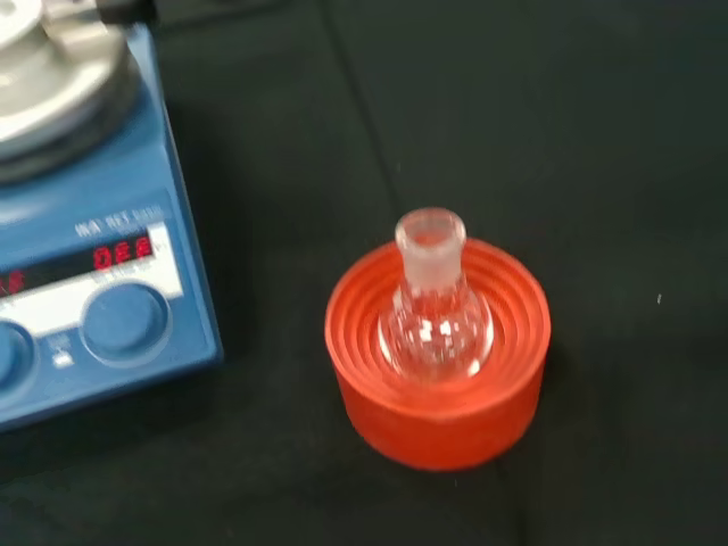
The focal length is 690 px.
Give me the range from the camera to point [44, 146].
0.360 m
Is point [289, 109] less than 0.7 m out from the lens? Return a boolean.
True
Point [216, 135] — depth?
0.467 m
